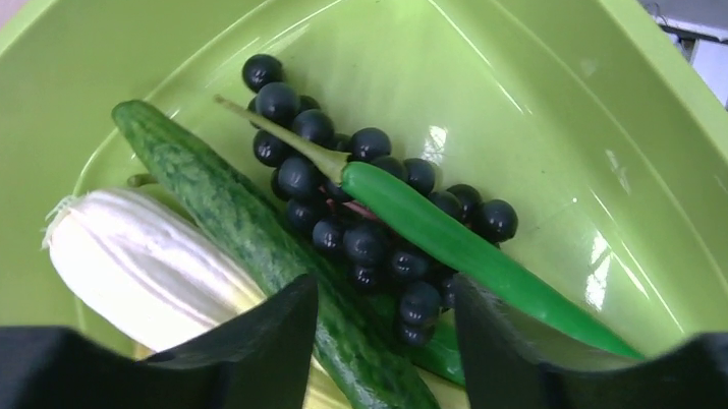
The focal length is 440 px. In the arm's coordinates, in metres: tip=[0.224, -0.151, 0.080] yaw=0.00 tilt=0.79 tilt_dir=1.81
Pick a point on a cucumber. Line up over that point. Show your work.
Cucumber: at (227, 200)
Spot straight below the gripper: (401, 268)
Gap right in the image ≈ -0.070 m
Gap up in the image ≈ 0.027 m
Image right, in the arm's axes = (cos(yaw), sin(yaw)) = (cos(0.00), sin(0.00)) = (1.000, 0.000)
Image up, in the arm's axes = (-sin(yaw), cos(yaw)) = (0.000, 1.000)
Move = gap right × image right + gap up × image up = -0.070 × (1.000, 0.000) + 0.027 × (0.000, 1.000) = (-0.070, 0.027) m
Target = tip + move = (0.224, -0.151) + (-0.070, 0.027) = (0.154, -0.124) m
Length of the move = √((-0.070)² + 0.027²) = 0.075 m
Already lined up (within 0.02 m)? 0.075 ≥ 0.02, so no
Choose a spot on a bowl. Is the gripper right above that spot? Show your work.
Bowl: at (583, 99)
Spot straight below the gripper: (401, 268)
Gap right in the image ≈ 0.071 m
Gap up in the image ≈ 0.066 m
Image right, in the arm's axes = (cos(yaw), sin(yaw)) = (cos(0.00), sin(0.00)) = (1.000, 0.000)
Image up, in the arm's axes = (-sin(yaw), cos(yaw)) = (0.000, 1.000)
Move = gap right × image right + gap up × image up = 0.071 × (1.000, 0.000) + 0.066 × (0.000, 1.000) = (0.071, 0.066) m
Target = tip + move = (0.224, -0.151) + (0.071, 0.066) = (0.295, -0.085) m
Length of the move = √(0.071² + 0.066²) = 0.097 m
Lined up (within 0.02 m)? 0.097 ≥ 0.02, so no
